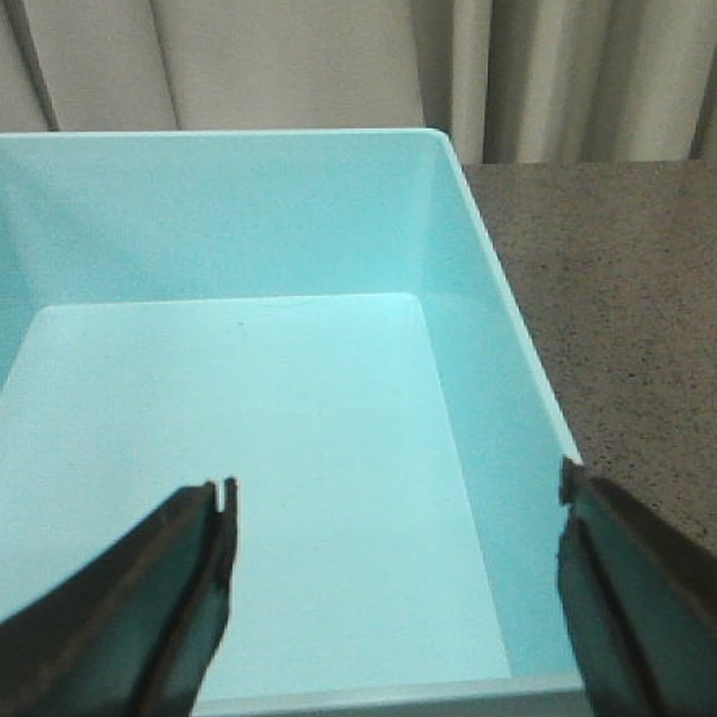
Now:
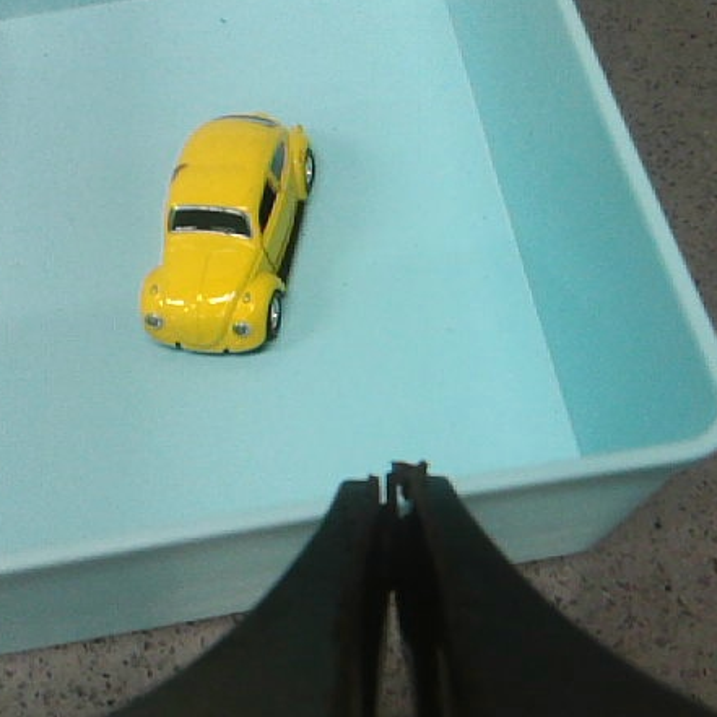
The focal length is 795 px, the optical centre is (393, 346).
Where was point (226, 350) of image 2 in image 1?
hidden
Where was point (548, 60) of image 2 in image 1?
[501, 366]
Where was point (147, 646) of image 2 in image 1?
out of view
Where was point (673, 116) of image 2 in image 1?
[615, 435]
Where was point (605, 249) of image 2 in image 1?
[543, 517]
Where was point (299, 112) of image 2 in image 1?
[291, 401]
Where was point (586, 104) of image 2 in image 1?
[528, 396]
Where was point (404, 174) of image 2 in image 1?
[377, 458]
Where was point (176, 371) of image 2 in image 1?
hidden
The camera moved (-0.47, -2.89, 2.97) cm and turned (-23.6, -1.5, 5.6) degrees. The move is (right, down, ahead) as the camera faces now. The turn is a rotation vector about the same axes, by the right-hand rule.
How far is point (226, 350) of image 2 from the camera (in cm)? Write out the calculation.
Same point in image 1: hidden, so can't triangulate
Depth ≈ 28.6 cm
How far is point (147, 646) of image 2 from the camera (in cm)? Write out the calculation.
Same point in image 1: out of view, so can't triangulate
Depth ≈ 24.6 cm
